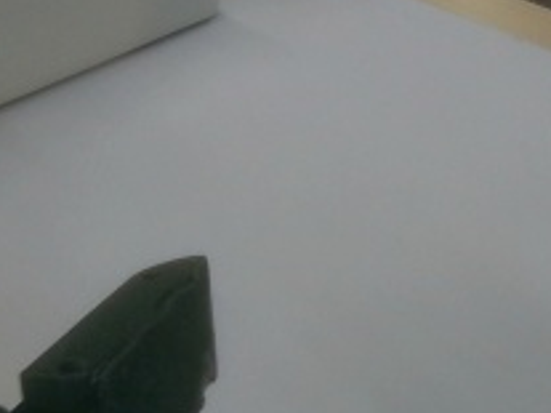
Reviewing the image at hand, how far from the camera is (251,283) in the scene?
0.847 feet

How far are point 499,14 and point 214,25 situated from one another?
224 millimetres

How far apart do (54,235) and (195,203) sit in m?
0.066

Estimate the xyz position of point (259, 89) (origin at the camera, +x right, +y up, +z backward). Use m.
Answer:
(-0.008, 0.071, -0.369)

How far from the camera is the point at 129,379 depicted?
0.072 meters

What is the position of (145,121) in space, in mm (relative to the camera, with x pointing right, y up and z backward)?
(-72, 48, -356)

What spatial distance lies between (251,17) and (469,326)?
0.965ft

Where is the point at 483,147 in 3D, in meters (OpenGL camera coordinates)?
(0.114, 0.033, -0.306)

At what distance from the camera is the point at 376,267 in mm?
255

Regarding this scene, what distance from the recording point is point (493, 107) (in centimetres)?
33.0

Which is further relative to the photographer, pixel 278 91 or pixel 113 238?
pixel 278 91

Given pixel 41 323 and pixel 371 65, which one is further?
pixel 371 65

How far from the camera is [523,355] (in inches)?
8.35

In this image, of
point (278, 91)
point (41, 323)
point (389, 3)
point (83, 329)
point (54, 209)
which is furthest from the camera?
point (389, 3)

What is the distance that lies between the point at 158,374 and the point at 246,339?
16.2 cm

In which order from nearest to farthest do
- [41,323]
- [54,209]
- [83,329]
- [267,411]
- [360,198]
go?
[83,329], [267,411], [41,323], [360,198], [54,209]

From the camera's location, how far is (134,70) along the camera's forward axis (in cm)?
39.7

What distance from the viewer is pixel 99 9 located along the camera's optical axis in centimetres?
38.2

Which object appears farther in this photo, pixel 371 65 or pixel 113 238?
pixel 371 65

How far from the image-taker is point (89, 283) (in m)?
0.270

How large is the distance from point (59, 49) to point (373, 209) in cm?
22.2

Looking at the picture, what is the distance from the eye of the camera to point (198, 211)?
294 mm

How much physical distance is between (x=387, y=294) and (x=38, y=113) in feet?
0.794
